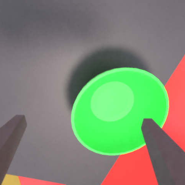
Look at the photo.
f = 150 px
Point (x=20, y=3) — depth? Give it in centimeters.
15.8 cm
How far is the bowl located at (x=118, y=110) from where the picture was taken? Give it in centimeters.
22.3 cm
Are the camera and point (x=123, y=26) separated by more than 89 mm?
yes
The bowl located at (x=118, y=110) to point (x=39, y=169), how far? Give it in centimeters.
16.0 cm
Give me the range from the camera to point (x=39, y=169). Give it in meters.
0.248 m
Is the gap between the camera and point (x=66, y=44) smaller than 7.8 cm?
no
